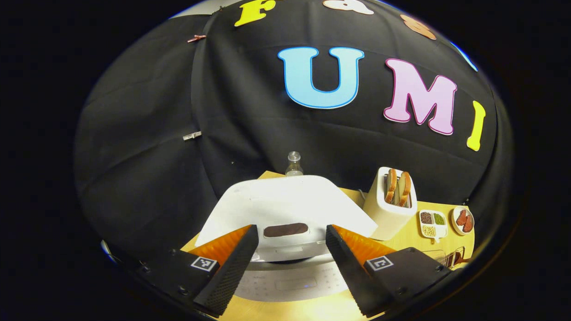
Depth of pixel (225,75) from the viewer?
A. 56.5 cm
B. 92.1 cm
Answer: A
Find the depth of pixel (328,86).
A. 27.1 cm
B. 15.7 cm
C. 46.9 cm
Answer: C
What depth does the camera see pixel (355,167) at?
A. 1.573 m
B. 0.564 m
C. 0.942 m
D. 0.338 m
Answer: B
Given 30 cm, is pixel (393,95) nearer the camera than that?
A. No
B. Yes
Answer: A
